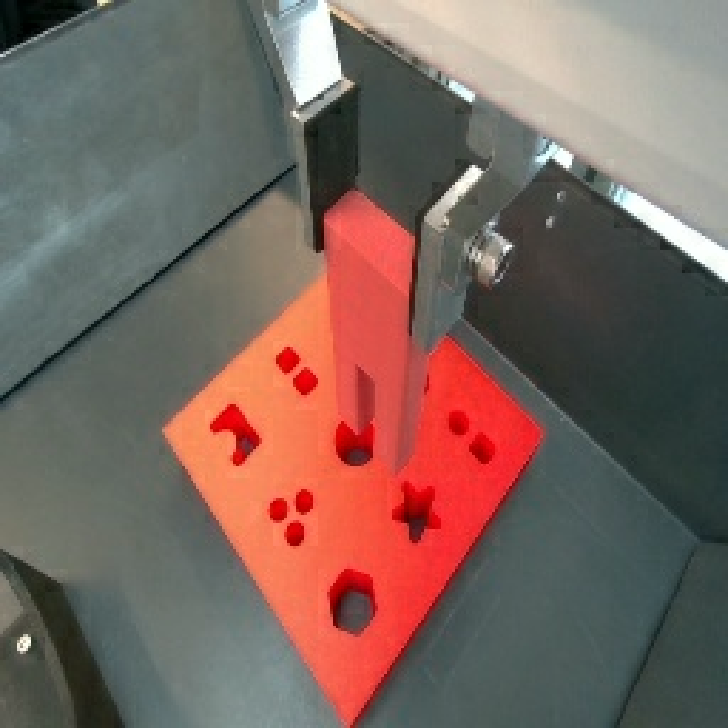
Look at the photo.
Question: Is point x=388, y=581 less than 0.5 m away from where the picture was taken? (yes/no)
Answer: Yes

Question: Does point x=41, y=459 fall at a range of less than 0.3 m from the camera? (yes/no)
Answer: No

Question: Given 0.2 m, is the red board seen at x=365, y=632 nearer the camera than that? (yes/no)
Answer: No

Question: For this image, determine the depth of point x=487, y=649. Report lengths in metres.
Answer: 0.343 m

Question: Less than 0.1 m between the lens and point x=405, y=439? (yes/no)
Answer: No

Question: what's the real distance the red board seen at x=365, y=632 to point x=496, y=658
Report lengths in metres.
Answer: 0.113 m

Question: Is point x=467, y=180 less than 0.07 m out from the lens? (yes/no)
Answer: No

